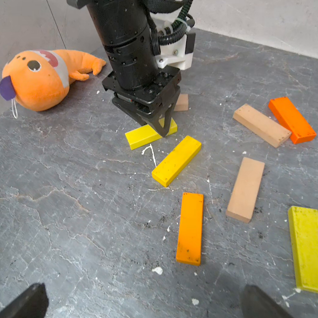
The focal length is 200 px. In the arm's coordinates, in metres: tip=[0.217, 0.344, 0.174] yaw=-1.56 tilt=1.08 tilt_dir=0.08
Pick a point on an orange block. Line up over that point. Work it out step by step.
Orange block: pixel (191, 228)
Going straight down, the gripper lands at: (165, 316)
Offset right in the picture ≈ 0.037 m
Offset up in the picture ≈ 0.088 m
Picture right, in the arm's axes = (cos(yaw), sin(yaw)) = (cos(-1.56), sin(-1.56)) = (0.011, -1.000)
Picture up, in the arm's axes = (-sin(yaw), cos(yaw)) = (1.000, 0.011)
Move = offset right × picture right + offset up × picture up = 0.037 × (0.011, -1.000) + 0.088 × (1.000, 0.011) = (0.088, -0.036) m
Goal = tip + move = (0.217, 0.344) + (0.088, -0.036) = (0.305, 0.308) m
Length of the move = √(0.088² + (-0.036)²) = 0.095 m
Lined up before the move (within 0.02 m)? 0.095 ≥ 0.02, so no
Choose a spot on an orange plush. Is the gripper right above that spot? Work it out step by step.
Orange plush: pixel (37, 81)
Going straight down, the gripper lands at: (165, 316)
Offset right in the picture ≈ -0.220 m
Offset up in the picture ≈ 0.339 m
Picture right, in the arm's axes = (cos(yaw), sin(yaw)) = (cos(-1.56), sin(-1.56)) = (0.011, -1.000)
Picture up, in the arm's axes = (-sin(yaw), cos(yaw)) = (1.000, 0.011)
Move = offset right × picture right + offset up × picture up = -0.220 × (0.011, -1.000) + 0.339 × (1.000, 0.011) = (0.337, 0.224) m
Goal = tip + move = (0.217, 0.344) + (0.337, 0.224) = (0.554, 0.568) m
Length of the move = √(0.337² + 0.224²) = 0.405 m
Lined up (within 0.02 m)? 0.405 ≥ 0.02, so no
